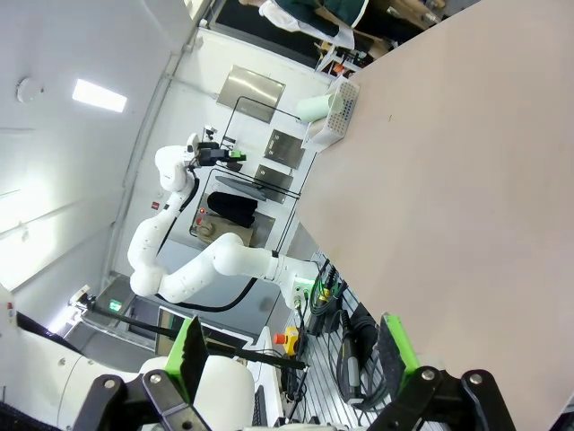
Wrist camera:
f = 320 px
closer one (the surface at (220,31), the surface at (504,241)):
surface at (504,241)
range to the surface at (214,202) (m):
4.05
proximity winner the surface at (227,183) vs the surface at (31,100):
surface at (31,100)
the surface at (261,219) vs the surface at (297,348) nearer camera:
surface at (297,348)
